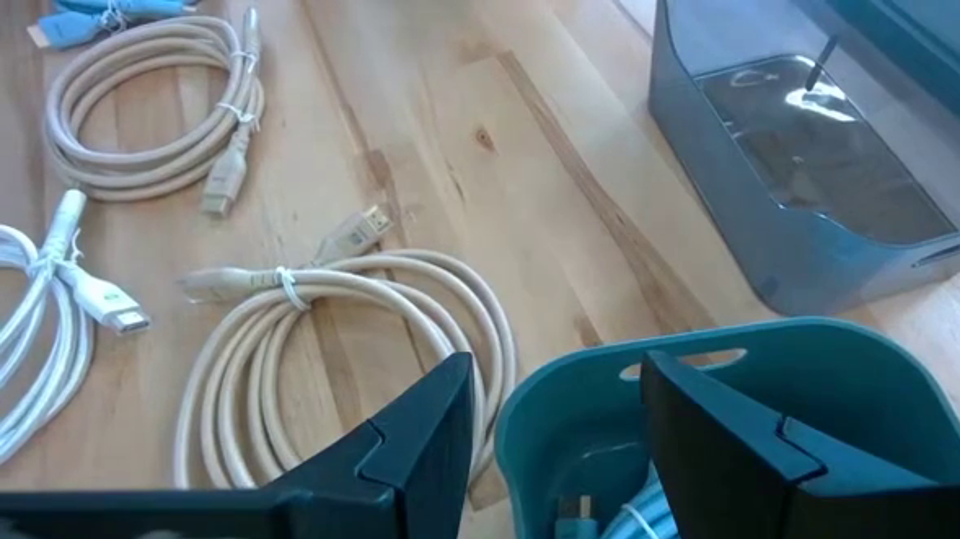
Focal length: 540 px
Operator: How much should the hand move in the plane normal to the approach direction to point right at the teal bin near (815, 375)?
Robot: 10.3 cm to the right and 4.5 cm down.
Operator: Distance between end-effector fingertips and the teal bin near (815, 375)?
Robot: 14.0 cm.
